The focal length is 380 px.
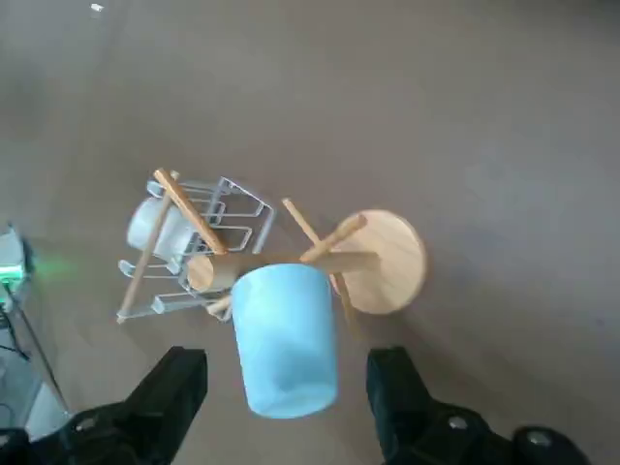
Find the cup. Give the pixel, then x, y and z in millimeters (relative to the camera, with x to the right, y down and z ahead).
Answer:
(284, 337), at (-19, 67, 250)

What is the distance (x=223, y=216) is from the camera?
687mm

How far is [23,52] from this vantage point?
1.07 m

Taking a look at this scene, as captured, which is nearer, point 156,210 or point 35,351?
point 156,210

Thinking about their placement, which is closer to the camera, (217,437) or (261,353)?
(261,353)

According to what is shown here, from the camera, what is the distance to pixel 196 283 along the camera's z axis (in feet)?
0.83

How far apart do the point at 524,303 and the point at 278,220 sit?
0.38m

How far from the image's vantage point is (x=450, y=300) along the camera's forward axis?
0.49 m

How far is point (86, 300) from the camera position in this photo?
2.959 feet

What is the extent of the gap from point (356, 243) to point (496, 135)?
0.756ft

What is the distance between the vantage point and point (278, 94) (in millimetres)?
634

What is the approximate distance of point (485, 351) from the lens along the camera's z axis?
47.4 centimetres

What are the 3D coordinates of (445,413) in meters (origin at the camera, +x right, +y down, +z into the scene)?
(0.034, 0.045, 0.095)

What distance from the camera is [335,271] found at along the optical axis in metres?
0.42

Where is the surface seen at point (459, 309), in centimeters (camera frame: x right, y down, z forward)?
(19.2, 9.6, 49.0)

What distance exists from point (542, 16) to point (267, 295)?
1.552 ft

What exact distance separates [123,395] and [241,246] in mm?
478

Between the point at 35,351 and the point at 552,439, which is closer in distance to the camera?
the point at 552,439
